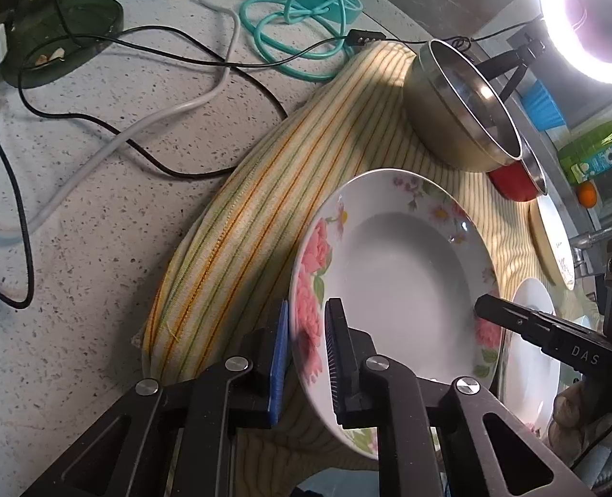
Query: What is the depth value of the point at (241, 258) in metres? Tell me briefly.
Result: Approximately 0.148 meters.
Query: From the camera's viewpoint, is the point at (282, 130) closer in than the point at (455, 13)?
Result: Yes
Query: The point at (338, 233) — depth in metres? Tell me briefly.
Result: It's 0.155 meters away.
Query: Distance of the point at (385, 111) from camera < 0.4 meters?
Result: Yes
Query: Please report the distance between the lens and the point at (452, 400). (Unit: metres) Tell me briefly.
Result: The depth is 0.067 meters.
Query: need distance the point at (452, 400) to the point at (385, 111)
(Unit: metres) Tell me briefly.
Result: Close to 0.245 meters.
